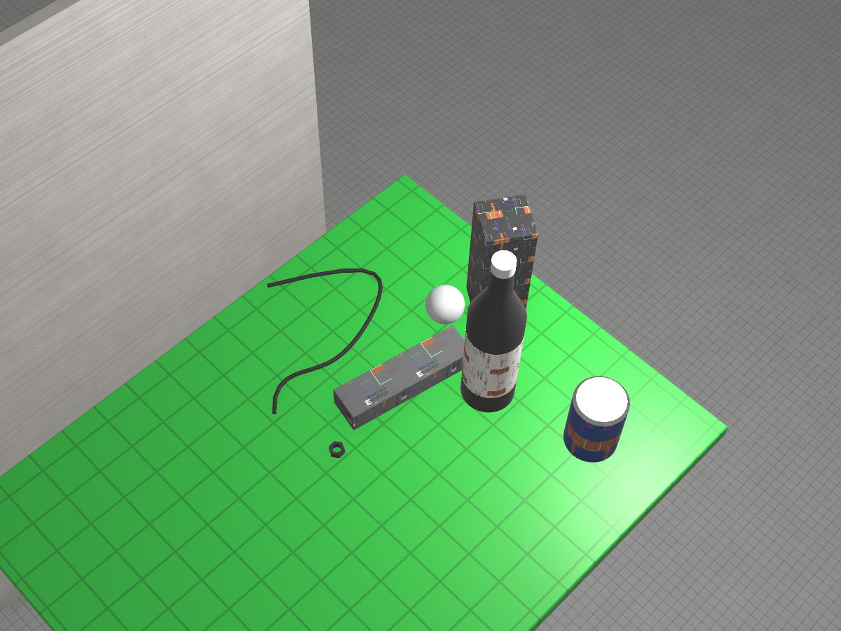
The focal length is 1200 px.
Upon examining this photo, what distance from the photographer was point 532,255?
161.1 centimetres

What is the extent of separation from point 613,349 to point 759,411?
942mm

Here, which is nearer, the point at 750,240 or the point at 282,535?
the point at 282,535

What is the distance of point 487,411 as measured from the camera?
1650 millimetres

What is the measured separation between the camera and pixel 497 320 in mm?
1482

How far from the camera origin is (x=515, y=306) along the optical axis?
148.3 cm

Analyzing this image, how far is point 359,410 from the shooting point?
160.7 centimetres

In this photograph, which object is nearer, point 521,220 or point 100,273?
point 521,220

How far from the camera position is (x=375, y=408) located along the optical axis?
5.316ft

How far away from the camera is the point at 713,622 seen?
7.458 ft

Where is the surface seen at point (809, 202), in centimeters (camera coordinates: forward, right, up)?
(285.3, 92.6, 26.8)

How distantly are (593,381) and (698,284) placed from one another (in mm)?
1237

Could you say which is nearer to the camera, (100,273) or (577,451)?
(577,451)

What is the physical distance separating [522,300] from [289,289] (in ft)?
1.125

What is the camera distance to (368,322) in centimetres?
172.4

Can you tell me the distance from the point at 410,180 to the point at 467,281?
0.735 ft

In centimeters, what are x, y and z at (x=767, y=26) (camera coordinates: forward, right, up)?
(319.0, 92.5, 77.0)
